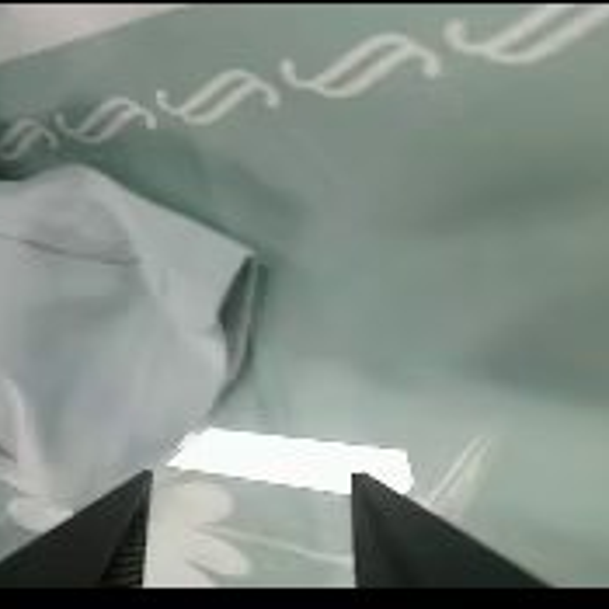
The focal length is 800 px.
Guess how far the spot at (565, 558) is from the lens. 179 millimetres
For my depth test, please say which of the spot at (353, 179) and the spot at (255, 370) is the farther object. The spot at (255, 370)
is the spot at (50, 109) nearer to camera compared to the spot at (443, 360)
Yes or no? No
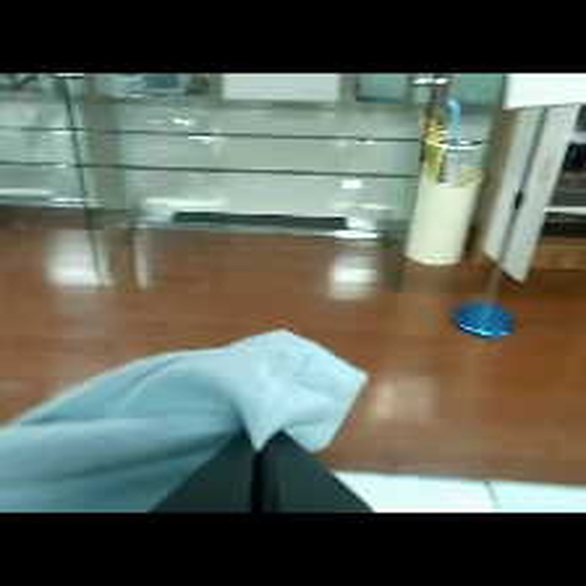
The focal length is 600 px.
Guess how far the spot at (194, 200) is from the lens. 1297 millimetres
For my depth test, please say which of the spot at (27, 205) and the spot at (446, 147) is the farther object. The spot at (27, 205)
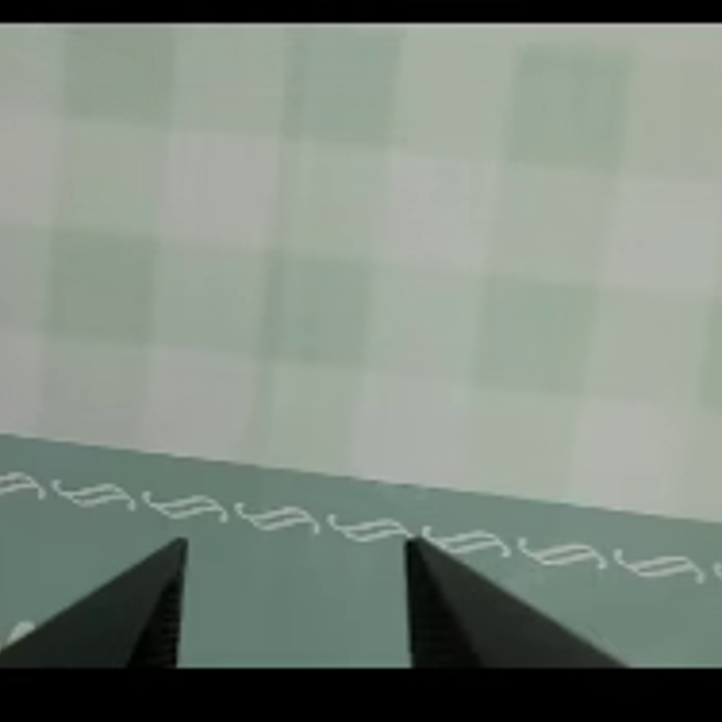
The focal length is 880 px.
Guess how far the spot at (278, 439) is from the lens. 334 millimetres
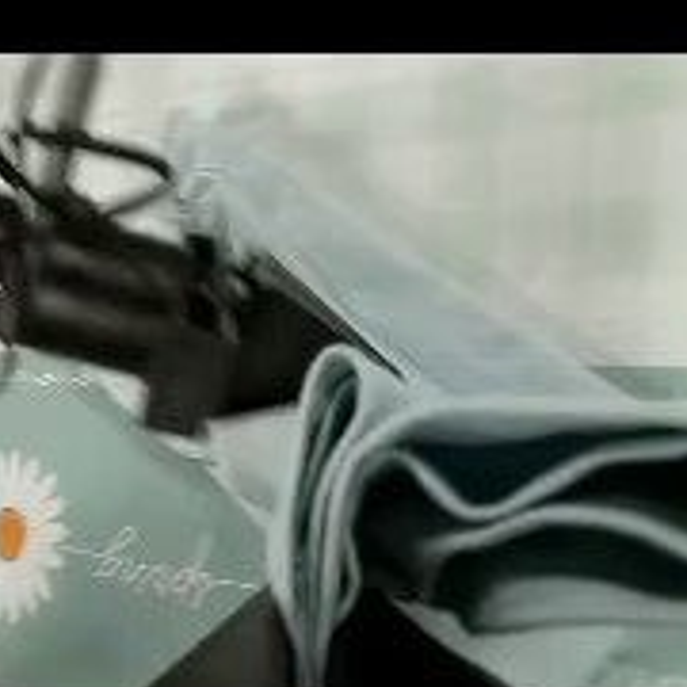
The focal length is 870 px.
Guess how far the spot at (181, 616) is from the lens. 521 millimetres
